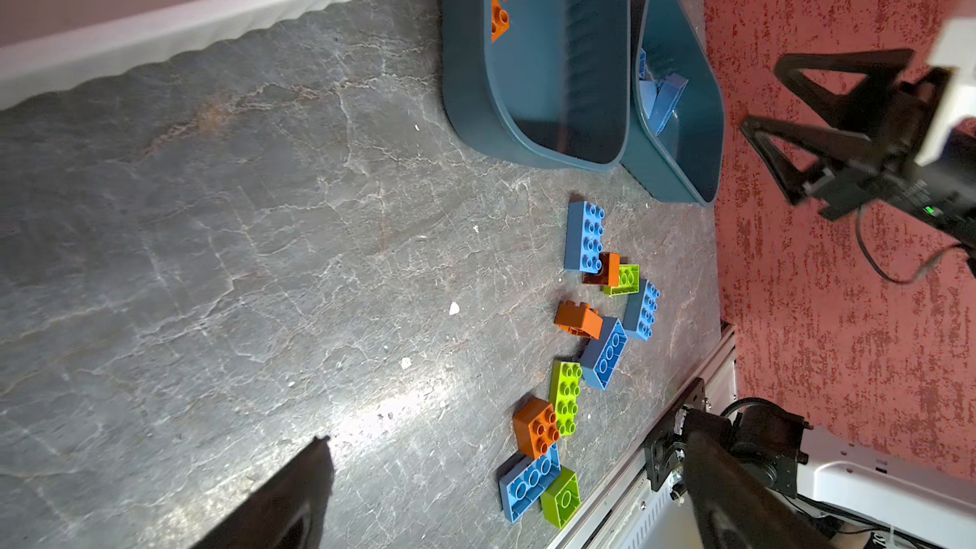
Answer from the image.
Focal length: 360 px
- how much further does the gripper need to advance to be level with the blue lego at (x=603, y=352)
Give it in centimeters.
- 22.5 centimeters
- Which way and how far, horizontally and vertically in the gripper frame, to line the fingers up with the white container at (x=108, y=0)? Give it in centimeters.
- 15.9 centimeters left, then 10.7 centimeters up
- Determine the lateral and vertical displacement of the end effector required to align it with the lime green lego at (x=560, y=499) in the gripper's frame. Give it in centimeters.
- 4.9 centimeters right, then 24.3 centimeters down
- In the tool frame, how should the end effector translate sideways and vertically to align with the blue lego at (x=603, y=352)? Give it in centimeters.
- 10.1 centimeters right, then 16.4 centimeters down
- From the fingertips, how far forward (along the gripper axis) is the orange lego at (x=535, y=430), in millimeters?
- 143 millimeters
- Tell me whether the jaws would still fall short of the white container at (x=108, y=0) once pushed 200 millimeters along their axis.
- No
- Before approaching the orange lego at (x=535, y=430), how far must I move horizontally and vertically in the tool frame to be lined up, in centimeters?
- 2.5 centimeters right, then 16.9 centimeters down
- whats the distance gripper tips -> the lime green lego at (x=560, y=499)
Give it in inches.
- 11.1 inches
